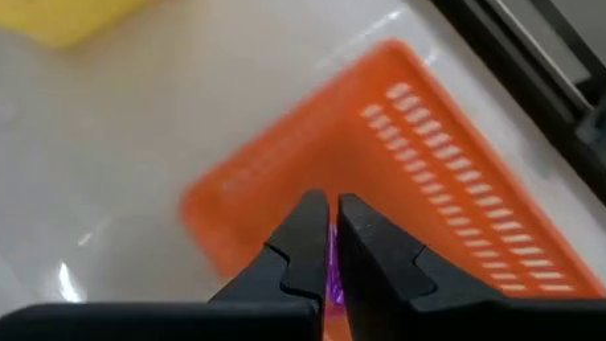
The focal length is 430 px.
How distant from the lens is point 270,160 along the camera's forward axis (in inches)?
7.24

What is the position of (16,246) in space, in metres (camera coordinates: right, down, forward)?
(-0.120, 0.032, 0.181)

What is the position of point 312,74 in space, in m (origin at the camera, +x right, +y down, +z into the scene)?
(0.005, -0.051, 0.227)

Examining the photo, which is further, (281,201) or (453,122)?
(281,201)

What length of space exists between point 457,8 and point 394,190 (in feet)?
0.38

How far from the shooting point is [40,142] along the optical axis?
0.621 feet

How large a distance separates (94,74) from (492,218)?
0.20 meters

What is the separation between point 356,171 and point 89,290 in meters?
0.13

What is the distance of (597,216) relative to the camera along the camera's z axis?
0.843 ft

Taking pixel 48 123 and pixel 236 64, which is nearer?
pixel 48 123

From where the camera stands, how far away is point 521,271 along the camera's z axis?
0.671 ft

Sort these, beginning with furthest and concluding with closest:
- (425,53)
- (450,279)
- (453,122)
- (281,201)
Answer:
(425,53), (281,201), (453,122), (450,279)

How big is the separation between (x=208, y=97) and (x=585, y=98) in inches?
8.80

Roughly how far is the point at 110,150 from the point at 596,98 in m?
0.27

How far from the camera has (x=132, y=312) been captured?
0.04 meters

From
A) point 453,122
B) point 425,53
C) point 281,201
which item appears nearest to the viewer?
point 453,122

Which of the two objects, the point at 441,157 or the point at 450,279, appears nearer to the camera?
the point at 450,279

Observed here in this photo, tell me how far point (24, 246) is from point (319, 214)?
0.15m

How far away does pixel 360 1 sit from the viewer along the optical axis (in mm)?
241

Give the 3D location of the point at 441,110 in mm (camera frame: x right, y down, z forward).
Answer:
(58, -25, 179)

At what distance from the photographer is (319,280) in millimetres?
66

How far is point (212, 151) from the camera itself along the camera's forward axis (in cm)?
20.8

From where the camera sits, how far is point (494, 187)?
0.604 ft
